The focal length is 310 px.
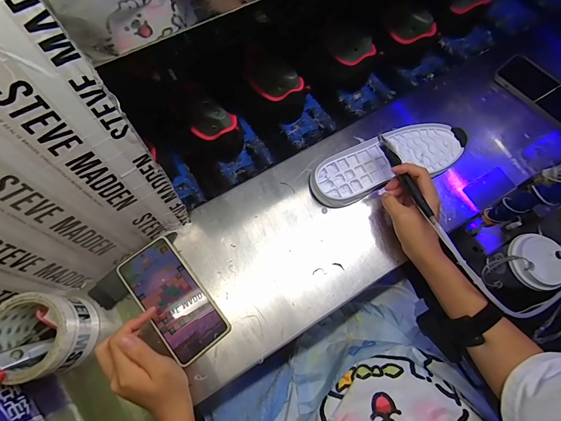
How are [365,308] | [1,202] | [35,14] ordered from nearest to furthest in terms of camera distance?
[35,14]
[1,202]
[365,308]

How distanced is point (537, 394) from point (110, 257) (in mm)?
525

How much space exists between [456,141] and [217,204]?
1.339 feet

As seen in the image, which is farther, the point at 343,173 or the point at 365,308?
the point at 365,308

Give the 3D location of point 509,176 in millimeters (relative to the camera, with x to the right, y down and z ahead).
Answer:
(381, -56, 514)

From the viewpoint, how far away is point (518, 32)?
0.649 metres

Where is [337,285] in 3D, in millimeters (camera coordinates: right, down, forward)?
(84, 109, 450)

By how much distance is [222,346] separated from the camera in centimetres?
41.8

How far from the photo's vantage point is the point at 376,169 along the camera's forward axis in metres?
0.506

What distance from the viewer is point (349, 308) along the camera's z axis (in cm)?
58.5

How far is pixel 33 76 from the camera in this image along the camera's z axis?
0.714ft

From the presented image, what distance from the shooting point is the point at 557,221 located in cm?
53.3

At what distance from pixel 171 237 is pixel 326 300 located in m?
0.250

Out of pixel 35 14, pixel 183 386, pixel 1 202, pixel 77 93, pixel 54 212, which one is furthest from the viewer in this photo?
pixel 183 386

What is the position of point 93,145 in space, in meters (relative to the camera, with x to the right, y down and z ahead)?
(-0.173, -0.059, 0.284)

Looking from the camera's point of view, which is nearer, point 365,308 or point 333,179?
point 333,179

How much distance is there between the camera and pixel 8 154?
0.248 metres

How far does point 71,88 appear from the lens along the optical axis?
0.238m

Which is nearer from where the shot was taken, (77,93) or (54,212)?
(77,93)

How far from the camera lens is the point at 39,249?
0.346 m

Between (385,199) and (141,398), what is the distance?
39.8 cm

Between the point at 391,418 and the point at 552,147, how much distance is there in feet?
1.659

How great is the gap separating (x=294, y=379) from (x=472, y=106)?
1.969 feet
